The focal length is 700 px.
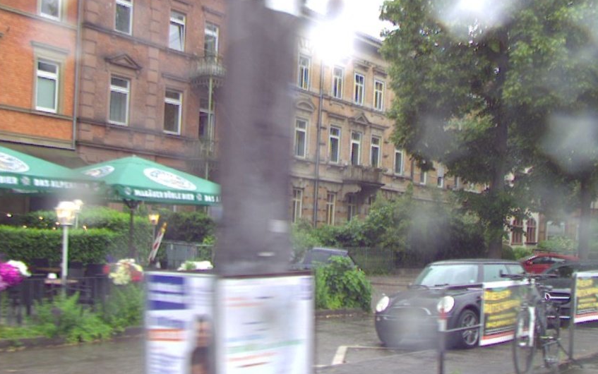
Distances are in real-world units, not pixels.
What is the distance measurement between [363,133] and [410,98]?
15534 millimetres

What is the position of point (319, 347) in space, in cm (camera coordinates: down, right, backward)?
(240, 31, -1079)

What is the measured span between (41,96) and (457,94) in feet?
50.3

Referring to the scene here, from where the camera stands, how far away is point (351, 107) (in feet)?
137

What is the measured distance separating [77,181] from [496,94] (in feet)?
61.4

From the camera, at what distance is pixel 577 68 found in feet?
75.0

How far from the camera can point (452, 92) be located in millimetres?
24474

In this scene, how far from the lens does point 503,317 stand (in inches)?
284

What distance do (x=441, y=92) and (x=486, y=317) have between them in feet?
68.5

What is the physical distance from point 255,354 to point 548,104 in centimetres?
1638

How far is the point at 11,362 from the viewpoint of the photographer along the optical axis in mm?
8817

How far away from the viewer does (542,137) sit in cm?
2855

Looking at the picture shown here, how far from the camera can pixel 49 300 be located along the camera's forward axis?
11831 mm

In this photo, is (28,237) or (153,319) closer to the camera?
(153,319)

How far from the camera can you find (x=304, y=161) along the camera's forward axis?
3855cm

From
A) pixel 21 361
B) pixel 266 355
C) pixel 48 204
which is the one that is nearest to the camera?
pixel 21 361

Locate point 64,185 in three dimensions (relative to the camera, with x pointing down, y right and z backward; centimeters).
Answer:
(-3, -438, -1285)

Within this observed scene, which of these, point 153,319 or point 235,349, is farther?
point 235,349

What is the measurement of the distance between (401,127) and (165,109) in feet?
46.4

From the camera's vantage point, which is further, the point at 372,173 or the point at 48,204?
the point at 372,173

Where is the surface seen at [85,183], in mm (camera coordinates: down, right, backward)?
(-54, -4090, -13228)

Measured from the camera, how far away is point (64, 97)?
27.0 metres

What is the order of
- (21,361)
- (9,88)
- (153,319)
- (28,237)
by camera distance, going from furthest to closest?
(9,88) > (28,237) > (21,361) > (153,319)
